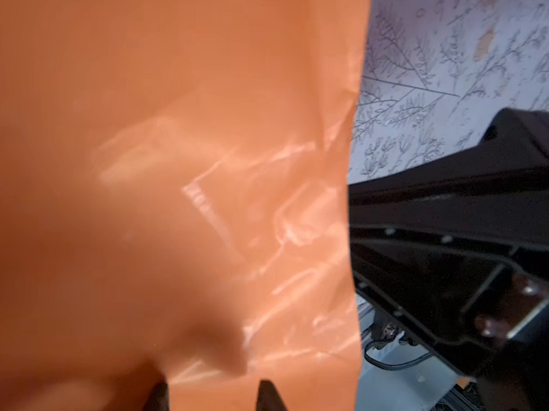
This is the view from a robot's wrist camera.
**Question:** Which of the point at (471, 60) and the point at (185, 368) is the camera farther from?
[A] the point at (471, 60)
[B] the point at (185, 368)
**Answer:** A

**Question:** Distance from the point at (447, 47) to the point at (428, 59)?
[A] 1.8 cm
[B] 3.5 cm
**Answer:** A

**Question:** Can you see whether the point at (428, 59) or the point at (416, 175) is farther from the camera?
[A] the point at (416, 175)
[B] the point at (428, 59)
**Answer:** B

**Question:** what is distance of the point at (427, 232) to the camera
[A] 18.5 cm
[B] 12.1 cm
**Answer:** B

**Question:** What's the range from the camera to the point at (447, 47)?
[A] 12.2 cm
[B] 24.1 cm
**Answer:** B

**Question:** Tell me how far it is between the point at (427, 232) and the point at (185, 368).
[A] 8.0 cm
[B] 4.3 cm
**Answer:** A

